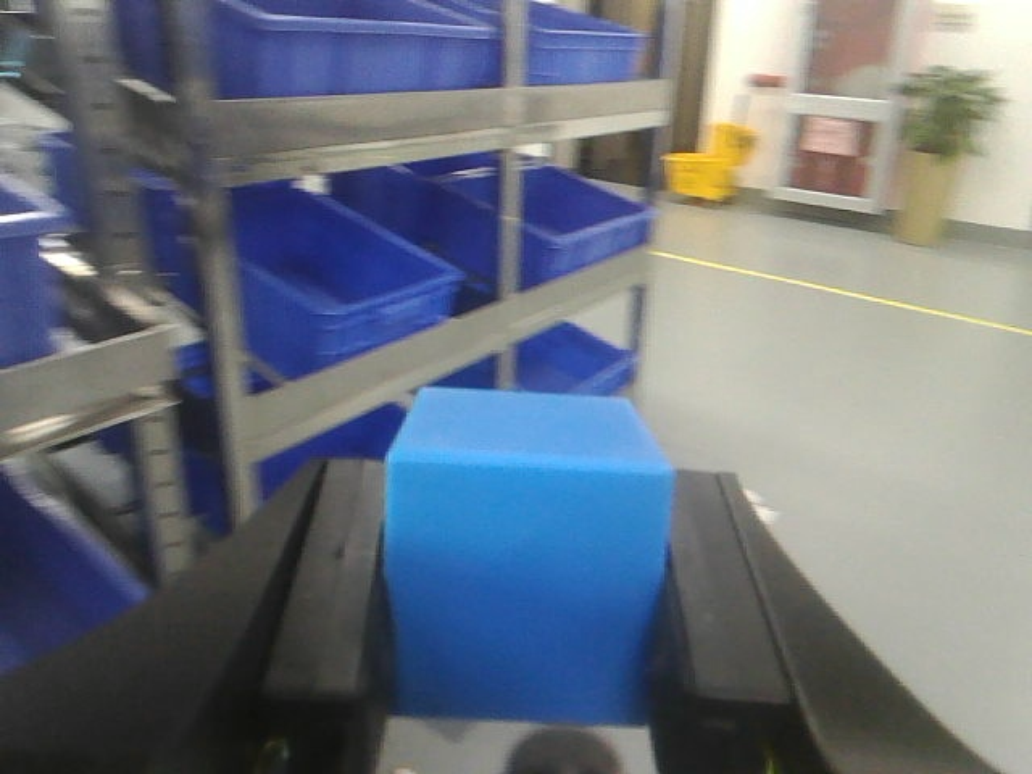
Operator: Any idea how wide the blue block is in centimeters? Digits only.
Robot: 3.3
